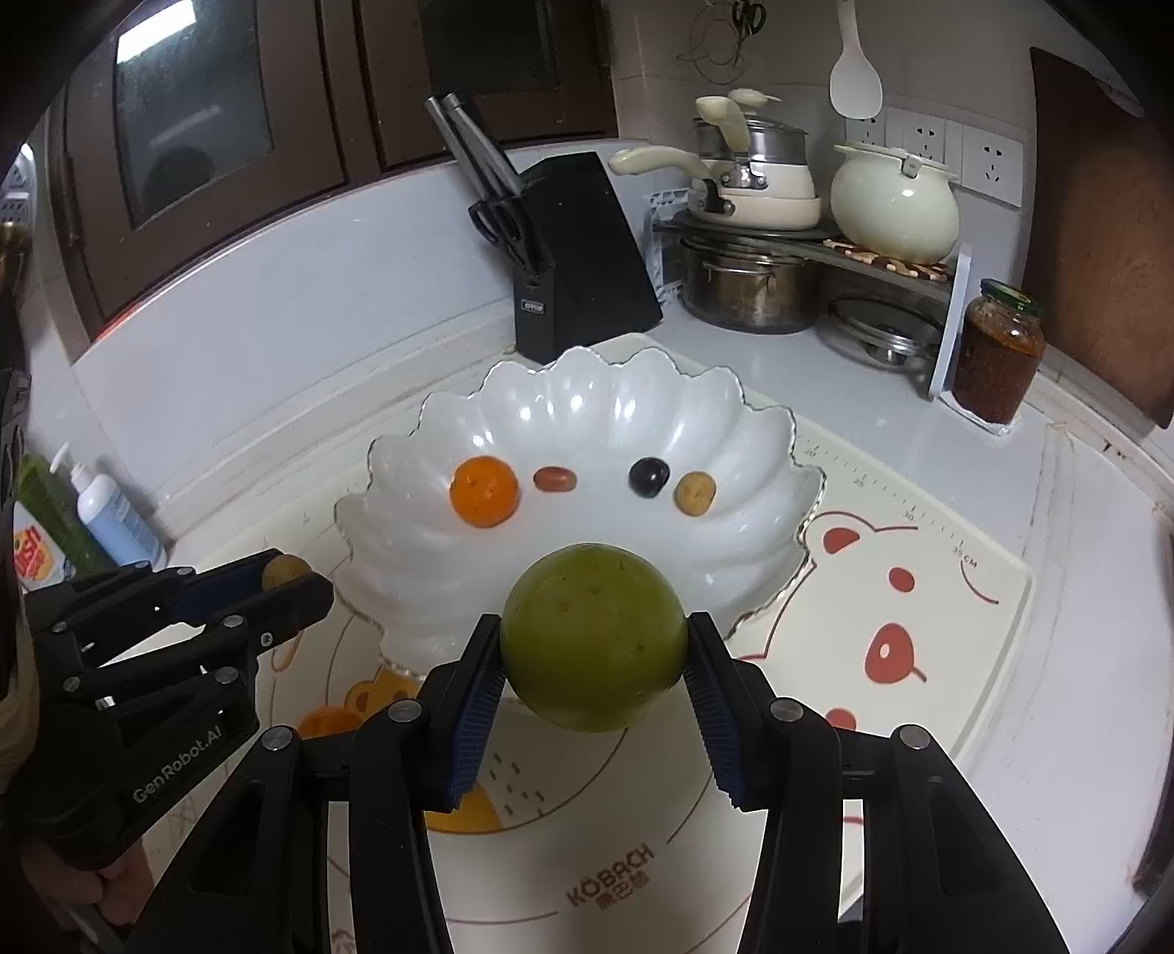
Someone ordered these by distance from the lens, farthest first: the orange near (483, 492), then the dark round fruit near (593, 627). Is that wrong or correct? correct
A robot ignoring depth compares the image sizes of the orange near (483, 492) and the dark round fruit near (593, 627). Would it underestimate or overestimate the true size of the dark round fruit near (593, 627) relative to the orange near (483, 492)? overestimate
